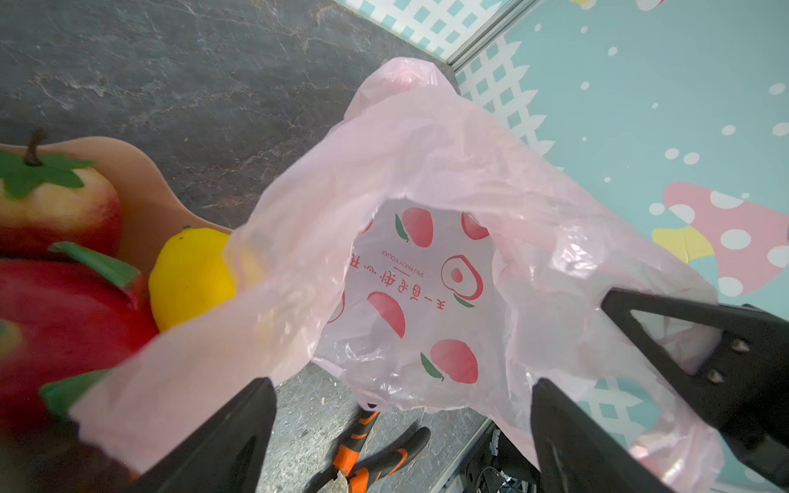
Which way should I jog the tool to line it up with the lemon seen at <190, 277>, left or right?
left
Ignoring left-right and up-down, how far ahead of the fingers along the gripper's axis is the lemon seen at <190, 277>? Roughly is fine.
3 in
